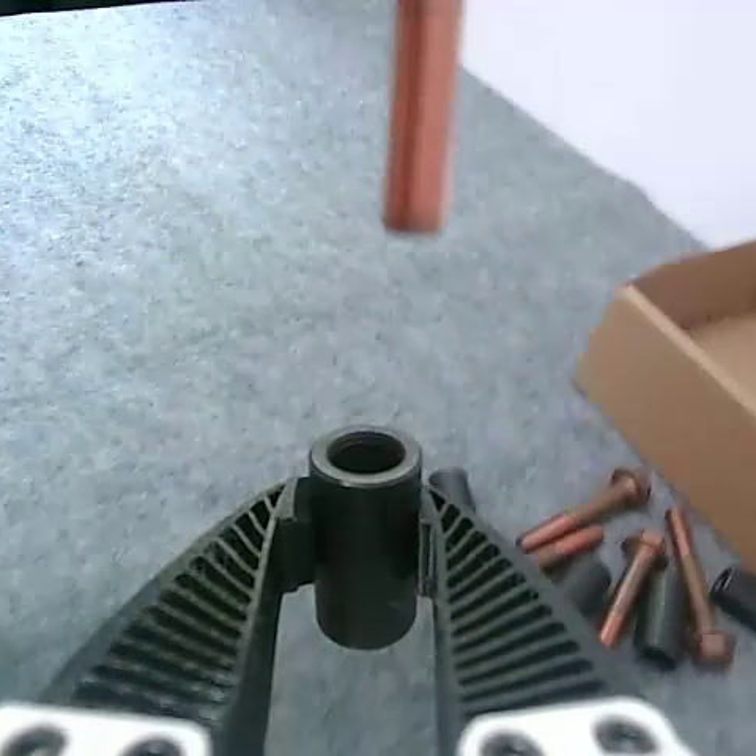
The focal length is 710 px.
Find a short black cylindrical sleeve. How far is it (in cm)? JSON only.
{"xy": [366, 552], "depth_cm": 12.4}
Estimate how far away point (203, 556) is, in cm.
10.5
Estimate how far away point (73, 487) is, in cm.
29.6
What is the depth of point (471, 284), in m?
0.435
